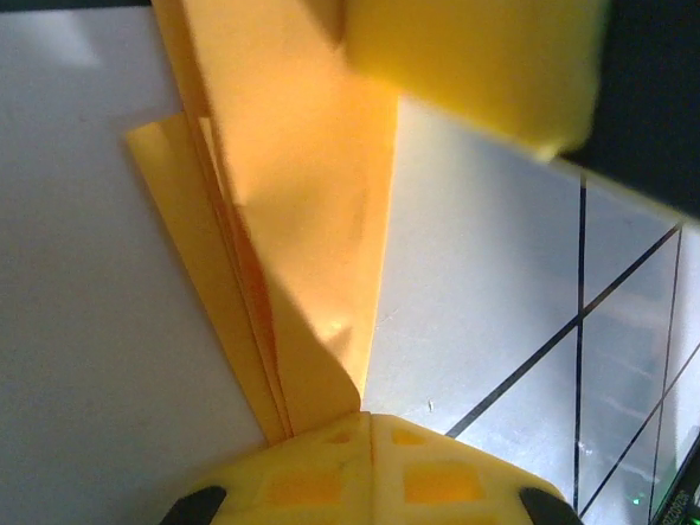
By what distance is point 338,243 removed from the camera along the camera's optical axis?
0.264 feet

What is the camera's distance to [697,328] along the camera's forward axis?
0.891ft

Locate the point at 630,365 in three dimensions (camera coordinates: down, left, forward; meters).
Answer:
(0.045, -0.124, 0.202)

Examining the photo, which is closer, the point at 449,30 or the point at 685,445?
the point at 449,30

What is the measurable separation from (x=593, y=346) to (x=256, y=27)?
0.524 ft

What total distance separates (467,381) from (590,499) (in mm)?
134

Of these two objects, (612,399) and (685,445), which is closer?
(612,399)

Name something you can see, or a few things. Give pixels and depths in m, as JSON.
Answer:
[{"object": "blurred yellow block", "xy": [479, 51], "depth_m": 0.052}]

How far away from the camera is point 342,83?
0.074 metres

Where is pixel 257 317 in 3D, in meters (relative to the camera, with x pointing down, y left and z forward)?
(0.008, 0.014, 0.073)

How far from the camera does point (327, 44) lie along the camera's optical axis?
70mm

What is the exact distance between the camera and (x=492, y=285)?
0.117m

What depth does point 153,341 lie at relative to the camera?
0.064 m

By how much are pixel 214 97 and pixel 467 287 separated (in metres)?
0.072

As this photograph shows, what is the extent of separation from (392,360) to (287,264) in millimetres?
36

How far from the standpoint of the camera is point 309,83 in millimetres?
70

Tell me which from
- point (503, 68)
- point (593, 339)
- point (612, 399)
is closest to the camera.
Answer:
point (503, 68)

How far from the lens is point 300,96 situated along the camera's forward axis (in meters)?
0.069
